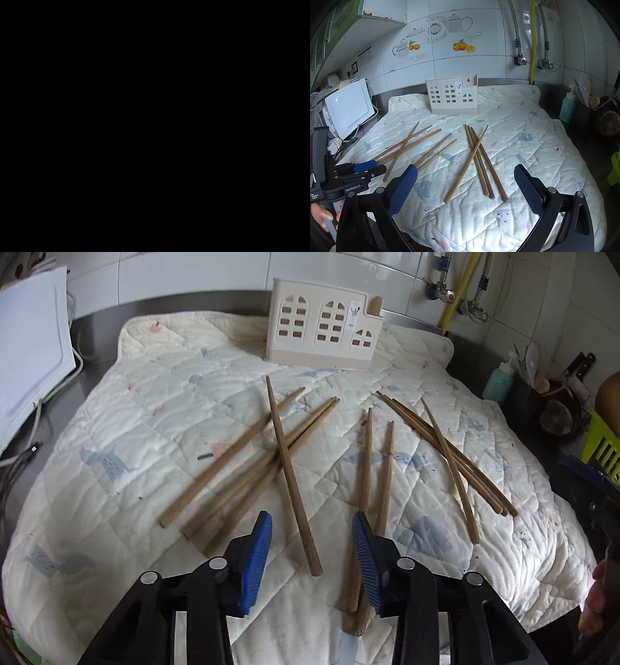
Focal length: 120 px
How far back from the lens is the spot at (x=403, y=139)? Roughly is fine. -> ~341 millimeters.
Who is nearer to the camera, the spot at (x=377, y=185) or the spot at (x=391, y=164)? -> The spot at (x=377, y=185).
does the camera sit more than 300 millimeters from the spot at (x=408, y=105)
(yes/no) -> Yes.
